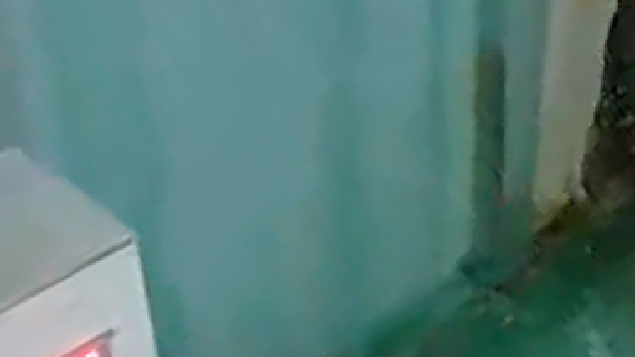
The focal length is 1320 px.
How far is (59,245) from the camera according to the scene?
0.785 metres

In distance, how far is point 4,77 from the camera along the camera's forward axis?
4.716ft

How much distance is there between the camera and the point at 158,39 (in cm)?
153.9

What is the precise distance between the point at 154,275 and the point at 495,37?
2.050 ft

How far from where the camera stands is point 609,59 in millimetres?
2196

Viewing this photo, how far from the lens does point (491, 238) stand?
2.085 metres

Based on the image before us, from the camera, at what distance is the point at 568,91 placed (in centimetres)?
214.9

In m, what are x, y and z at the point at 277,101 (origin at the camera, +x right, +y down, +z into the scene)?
(-0.049, -0.096, 1.690)

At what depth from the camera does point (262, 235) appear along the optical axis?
178.0cm

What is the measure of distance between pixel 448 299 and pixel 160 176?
2.117 feet

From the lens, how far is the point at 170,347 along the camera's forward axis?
1762mm

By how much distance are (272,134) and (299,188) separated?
0.321 ft

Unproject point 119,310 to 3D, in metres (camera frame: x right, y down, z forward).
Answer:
(-0.115, 0.078, 0.787)

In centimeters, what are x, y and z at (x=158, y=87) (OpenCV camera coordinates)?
(-18.0, -10.2, 155.8)

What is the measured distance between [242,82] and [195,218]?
187mm

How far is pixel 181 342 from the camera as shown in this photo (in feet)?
5.851
